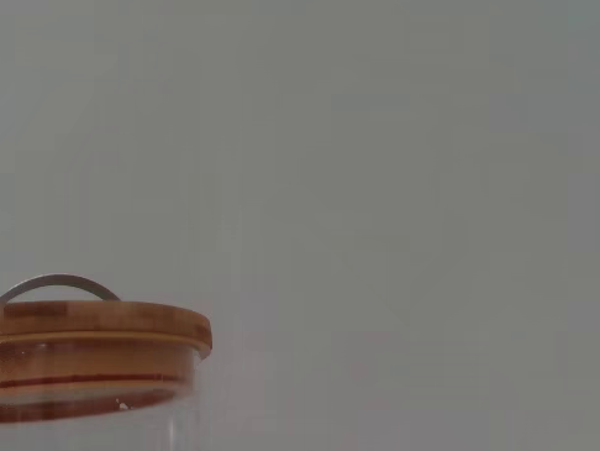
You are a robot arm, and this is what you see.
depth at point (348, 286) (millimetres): 400
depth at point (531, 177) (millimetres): 401
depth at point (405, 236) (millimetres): 397
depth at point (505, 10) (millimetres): 415
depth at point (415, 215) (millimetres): 398
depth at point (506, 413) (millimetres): 380
